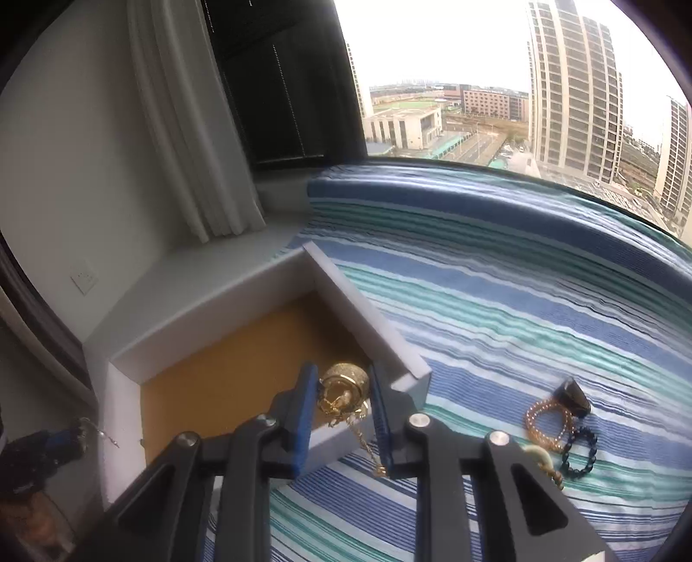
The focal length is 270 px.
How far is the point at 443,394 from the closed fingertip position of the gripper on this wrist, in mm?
265

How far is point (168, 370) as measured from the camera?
43.5 centimetres

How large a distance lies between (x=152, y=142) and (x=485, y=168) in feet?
3.362

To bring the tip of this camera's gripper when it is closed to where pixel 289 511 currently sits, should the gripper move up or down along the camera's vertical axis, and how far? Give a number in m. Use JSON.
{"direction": "down", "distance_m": 0.236}

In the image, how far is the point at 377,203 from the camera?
60.1 cm

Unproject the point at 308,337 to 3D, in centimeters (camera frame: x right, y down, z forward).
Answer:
(-5.8, 7.0, 44.5)

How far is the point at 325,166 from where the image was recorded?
28.54 inches

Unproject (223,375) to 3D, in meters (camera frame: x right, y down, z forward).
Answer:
(-0.206, 0.136, 0.413)

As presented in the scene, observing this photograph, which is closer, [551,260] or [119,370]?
[119,370]

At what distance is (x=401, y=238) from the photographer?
0.600 metres

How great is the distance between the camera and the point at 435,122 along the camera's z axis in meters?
0.527

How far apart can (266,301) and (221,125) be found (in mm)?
485

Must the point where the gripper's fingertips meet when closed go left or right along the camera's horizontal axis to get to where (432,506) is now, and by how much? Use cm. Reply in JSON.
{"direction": "right", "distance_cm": 1.9}

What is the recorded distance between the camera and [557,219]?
0.387 meters

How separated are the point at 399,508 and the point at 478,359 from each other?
241 mm

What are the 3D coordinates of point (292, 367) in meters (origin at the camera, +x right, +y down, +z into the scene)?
(-0.079, 0.112, 0.406)

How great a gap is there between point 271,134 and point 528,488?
96.9cm

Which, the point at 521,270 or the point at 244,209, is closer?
the point at 521,270

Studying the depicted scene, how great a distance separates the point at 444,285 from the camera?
1.563 ft

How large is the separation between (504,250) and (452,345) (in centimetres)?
26.8

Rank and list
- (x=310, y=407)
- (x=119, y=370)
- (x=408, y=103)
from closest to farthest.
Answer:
(x=310, y=407) < (x=119, y=370) < (x=408, y=103)

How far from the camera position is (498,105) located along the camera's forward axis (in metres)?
0.410

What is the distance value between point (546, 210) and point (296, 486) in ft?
2.127

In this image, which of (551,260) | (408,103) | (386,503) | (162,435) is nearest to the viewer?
(386,503)

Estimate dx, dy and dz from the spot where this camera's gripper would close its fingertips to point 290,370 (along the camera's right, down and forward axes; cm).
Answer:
(-8.3, 8.0, 27.3)

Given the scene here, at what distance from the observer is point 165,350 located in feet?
1.373

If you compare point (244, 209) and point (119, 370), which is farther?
point (244, 209)
